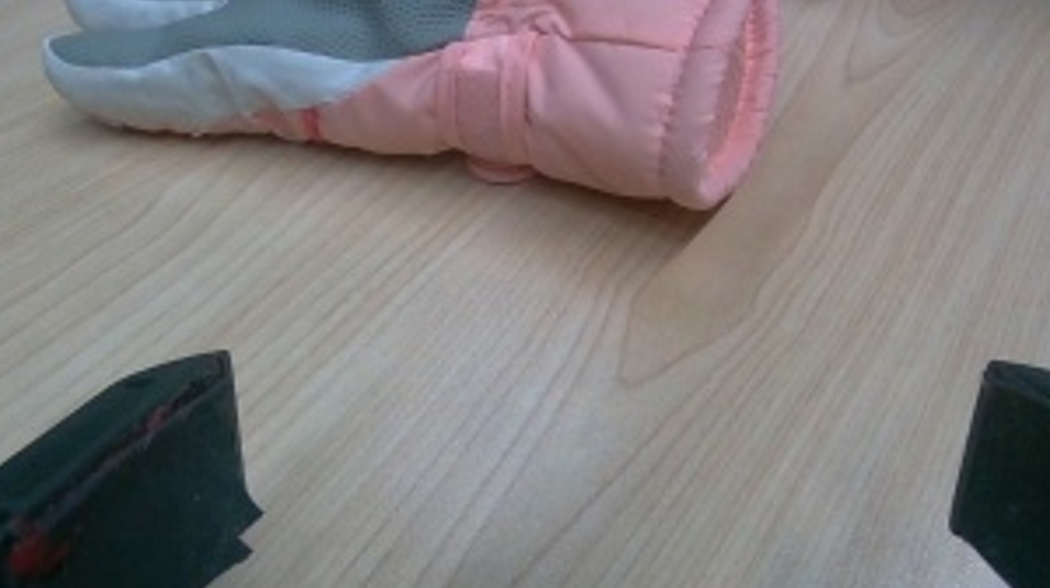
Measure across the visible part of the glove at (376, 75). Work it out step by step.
Actual size ~ 18.9 cm
Opposite edges: (50, 75), (771, 75)
Size in the image = 771 - 50 = 721 px
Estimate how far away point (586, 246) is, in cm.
17.5
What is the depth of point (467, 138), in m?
0.178
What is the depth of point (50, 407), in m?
0.150
